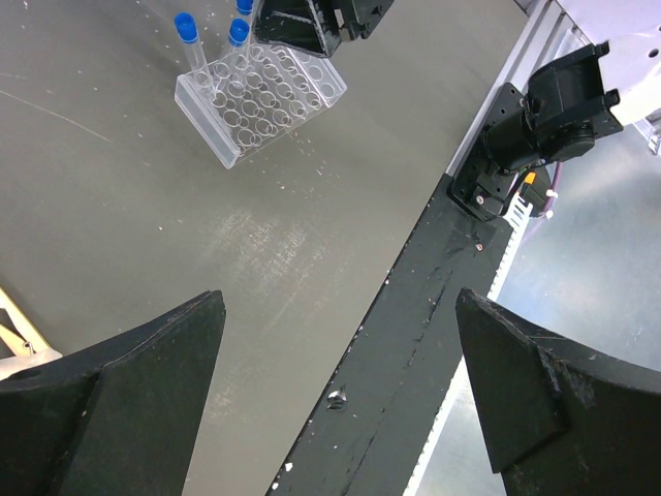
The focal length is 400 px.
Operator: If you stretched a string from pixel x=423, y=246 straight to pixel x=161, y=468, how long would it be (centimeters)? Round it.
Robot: Approximately 36 cm.
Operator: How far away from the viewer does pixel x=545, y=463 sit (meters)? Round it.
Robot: Approximately 0.08 m.
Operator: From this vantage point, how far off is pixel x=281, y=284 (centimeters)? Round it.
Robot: Approximately 36 cm.
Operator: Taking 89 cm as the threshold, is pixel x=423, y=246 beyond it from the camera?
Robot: No.
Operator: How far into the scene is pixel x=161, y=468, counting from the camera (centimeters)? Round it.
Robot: Approximately 10 cm.
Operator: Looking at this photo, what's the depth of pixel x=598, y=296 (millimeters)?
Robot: Approximately 533 mm.
